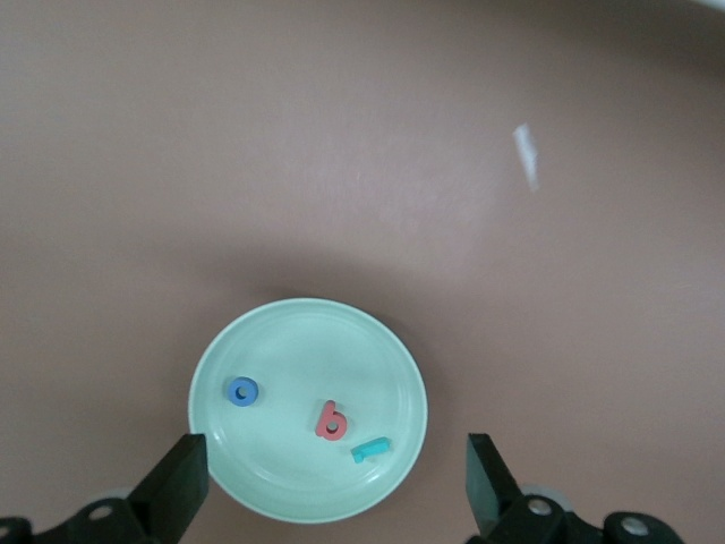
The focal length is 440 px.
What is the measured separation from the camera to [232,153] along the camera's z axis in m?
0.363

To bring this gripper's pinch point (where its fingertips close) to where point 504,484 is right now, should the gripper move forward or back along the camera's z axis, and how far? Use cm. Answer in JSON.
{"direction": "back", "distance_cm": 4.8}

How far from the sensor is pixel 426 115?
36.2cm

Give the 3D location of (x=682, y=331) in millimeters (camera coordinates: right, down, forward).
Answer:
(283, 49, 389)

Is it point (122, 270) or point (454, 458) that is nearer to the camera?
point (122, 270)

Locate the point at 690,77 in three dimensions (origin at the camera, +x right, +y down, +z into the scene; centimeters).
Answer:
(27.0, -16.6, 36.2)

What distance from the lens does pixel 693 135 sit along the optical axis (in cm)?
36.8

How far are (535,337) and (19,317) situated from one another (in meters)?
0.450

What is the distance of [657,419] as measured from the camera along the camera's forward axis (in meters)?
0.399

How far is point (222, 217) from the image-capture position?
369 millimetres

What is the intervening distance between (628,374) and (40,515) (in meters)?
0.550

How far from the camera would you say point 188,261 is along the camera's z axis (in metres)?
0.373

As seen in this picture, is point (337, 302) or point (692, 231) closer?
point (337, 302)

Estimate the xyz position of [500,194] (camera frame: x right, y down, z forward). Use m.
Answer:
(0.114, -0.070, 0.371)

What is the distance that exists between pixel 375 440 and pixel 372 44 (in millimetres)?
336

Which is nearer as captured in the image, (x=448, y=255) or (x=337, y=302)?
(x=337, y=302)

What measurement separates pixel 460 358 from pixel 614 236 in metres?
0.170

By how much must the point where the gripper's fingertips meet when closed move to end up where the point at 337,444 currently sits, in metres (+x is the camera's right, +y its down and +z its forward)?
(-0.016, 0.088, 0.229)

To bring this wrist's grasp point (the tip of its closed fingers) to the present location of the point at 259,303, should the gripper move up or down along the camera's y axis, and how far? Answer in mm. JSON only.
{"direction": "up", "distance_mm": 40}

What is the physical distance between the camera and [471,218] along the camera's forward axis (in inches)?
14.71

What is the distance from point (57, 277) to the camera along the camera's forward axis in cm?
37.3

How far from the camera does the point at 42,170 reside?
36.1 cm

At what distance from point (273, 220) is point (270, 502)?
24.6 centimetres

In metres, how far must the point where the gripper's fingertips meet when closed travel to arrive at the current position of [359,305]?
0.220

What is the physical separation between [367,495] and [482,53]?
0.386 meters
